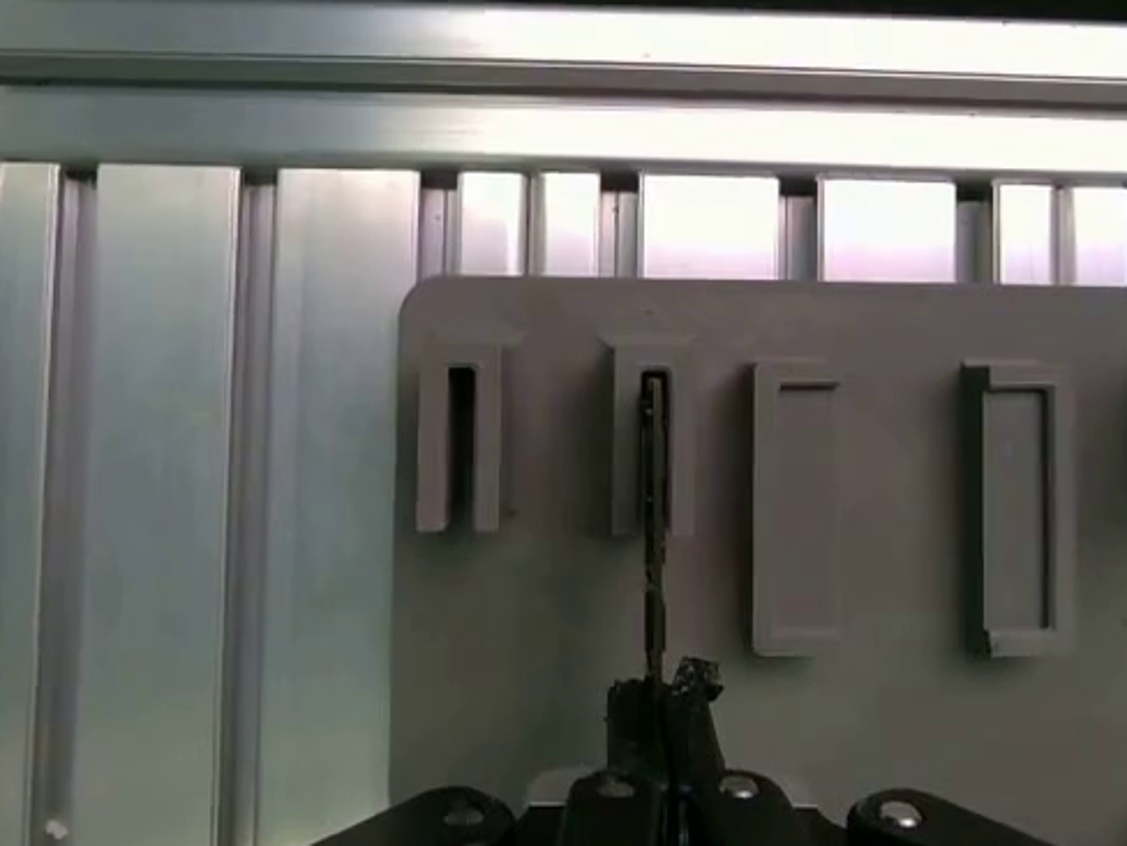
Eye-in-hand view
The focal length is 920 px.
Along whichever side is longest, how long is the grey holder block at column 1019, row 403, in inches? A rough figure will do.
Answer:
Around 2 in
